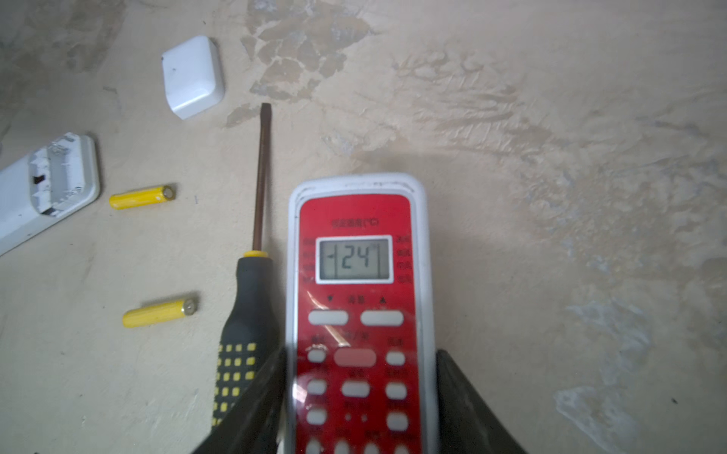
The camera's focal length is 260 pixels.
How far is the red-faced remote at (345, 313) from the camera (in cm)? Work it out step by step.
Physical size: about 4.9 cm
Opposite edges: (286, 313), (432, 313)
Size in the image = 432 - 286 = 146 px
Depth = focal length * physical size / size in the image = 260 * 4.9 / 146 = 8.7 cm
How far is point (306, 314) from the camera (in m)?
0.086
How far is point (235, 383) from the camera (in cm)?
11.6
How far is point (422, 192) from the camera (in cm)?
9.3
